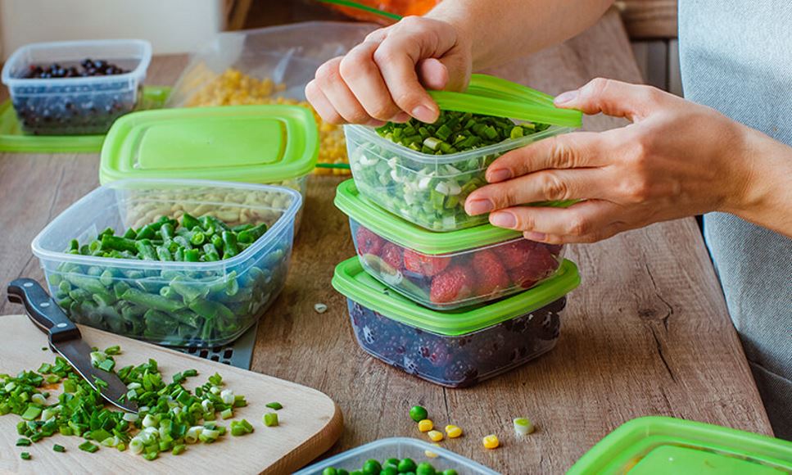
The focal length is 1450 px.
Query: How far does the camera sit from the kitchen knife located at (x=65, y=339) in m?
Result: 0.946
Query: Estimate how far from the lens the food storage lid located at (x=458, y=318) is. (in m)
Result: 0.895
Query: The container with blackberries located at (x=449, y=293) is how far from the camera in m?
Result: 0.900
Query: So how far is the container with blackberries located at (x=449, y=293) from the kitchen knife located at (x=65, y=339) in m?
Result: 0.255
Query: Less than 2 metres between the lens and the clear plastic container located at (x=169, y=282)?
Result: Yes.
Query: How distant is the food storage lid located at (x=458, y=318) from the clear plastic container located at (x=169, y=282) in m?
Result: 0.197
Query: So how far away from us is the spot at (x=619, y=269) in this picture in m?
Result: 1.054
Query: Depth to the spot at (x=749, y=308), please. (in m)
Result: 1.004
